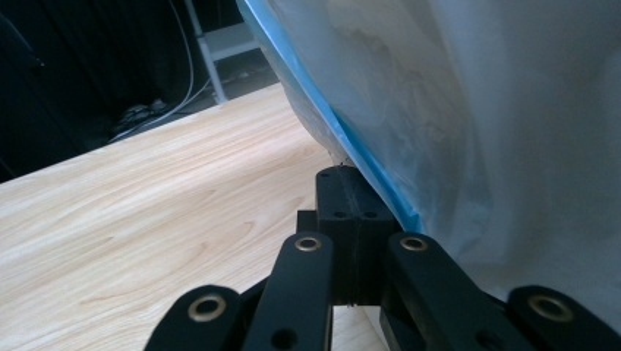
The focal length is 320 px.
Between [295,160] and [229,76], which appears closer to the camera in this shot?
[295,160]

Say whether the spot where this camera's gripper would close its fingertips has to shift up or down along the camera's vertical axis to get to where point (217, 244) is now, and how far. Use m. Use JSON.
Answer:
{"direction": "down", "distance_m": 0.049}

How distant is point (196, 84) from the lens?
1.849 metres

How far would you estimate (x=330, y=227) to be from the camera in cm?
8.5

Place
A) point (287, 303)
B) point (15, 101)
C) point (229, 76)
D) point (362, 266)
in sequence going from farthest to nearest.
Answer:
point (229, 76), point (15, 101), point (362, 266), point (287, 303)

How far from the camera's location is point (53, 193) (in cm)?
34.4

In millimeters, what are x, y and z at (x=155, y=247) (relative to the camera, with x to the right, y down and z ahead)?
(-131, 61, 268)

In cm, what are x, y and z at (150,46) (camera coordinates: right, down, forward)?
(-86.9, -70.5, 170.8)

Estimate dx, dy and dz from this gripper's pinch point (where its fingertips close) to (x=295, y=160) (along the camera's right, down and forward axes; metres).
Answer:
(-0.026, -0.024, 0.219)

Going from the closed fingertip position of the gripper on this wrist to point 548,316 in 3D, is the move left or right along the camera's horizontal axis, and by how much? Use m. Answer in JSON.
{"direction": "right", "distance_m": 0.032}

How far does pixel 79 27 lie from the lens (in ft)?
5.142

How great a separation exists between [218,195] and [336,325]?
6.58 inches

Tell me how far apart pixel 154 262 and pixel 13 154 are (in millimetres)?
1191

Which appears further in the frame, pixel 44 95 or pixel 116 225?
pixel 44 95

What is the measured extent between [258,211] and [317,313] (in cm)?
23.6

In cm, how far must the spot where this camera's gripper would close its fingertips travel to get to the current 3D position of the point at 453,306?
6.2

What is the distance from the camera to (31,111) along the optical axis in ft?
3.535

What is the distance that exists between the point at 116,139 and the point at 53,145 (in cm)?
53.3

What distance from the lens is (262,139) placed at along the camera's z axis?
0.368 metres

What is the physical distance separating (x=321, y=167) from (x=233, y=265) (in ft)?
0.417

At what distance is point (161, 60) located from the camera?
5.786 ft

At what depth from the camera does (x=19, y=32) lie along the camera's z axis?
1014mm

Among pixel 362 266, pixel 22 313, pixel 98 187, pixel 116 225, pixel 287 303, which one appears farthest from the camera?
pixel 98 187

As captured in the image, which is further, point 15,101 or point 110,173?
point 15,101

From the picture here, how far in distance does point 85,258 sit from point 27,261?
56 millimetres

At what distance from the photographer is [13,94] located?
3.363ft

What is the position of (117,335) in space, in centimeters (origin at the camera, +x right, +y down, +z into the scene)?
(-13.1, 10.9, 21.4)
